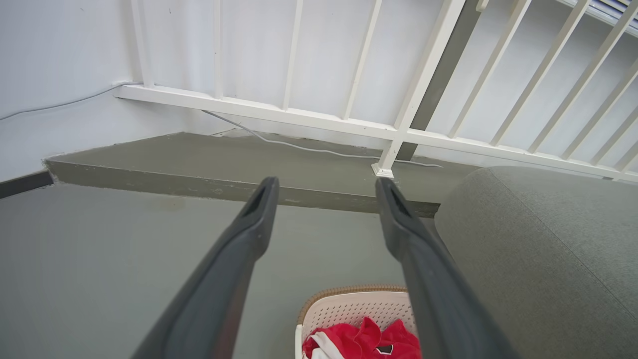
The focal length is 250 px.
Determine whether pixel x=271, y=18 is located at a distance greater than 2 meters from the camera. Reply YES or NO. NO
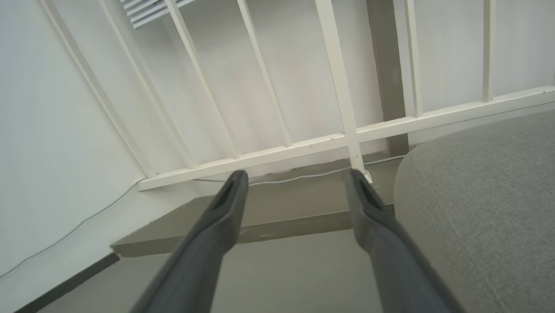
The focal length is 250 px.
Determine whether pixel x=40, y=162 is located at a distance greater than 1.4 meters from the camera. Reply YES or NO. NO
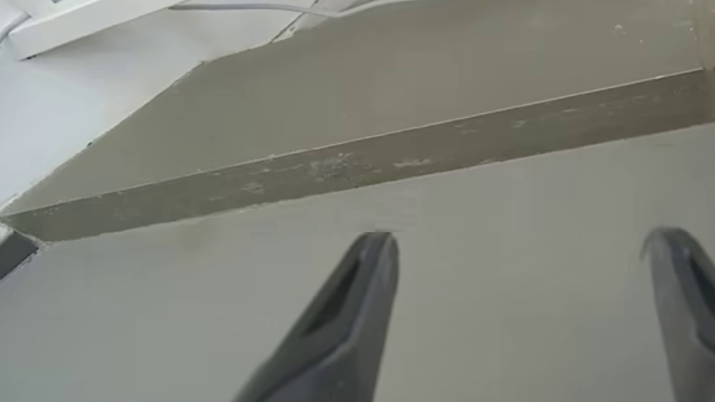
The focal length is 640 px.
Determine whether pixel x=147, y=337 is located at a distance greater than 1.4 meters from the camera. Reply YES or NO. NO
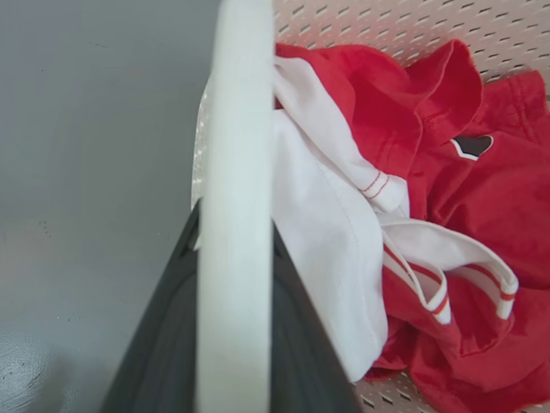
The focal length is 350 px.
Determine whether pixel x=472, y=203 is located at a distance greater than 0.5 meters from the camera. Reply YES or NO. NO
